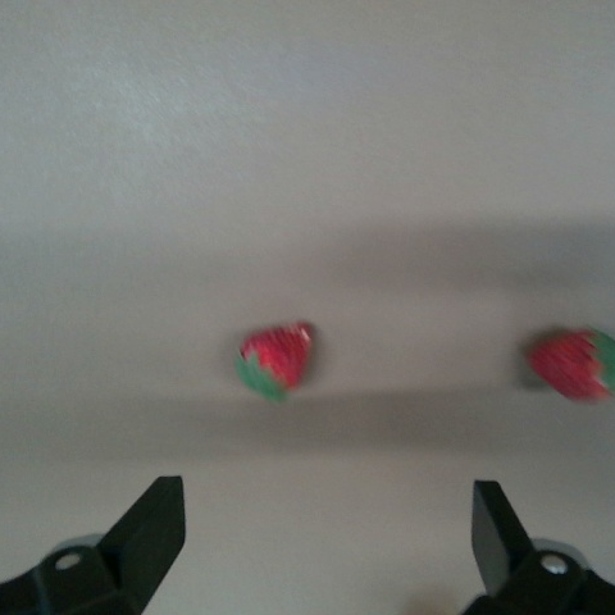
What's the spacing between the jaw tips and the strawberry @ (273, 359)?
Answer:
7.0 centimetres
